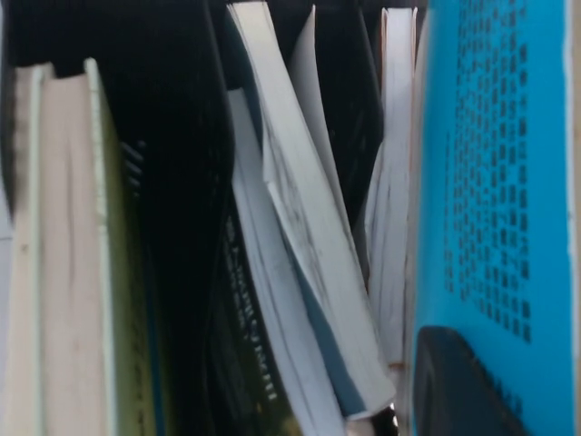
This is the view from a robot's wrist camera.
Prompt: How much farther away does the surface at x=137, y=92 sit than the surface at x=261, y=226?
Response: 5 centimeters

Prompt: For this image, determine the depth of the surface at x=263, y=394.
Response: 25 centimeters

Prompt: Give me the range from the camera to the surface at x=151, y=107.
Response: 30 centimeters

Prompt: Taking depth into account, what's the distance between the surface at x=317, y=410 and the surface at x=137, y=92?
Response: 18 centimeters

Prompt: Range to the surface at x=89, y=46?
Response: 26 centimeters

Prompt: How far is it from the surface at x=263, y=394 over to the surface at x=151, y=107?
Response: 16 centimeters

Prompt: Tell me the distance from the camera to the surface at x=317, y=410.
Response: 22 centimeters

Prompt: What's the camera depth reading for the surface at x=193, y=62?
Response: 27 centimeters

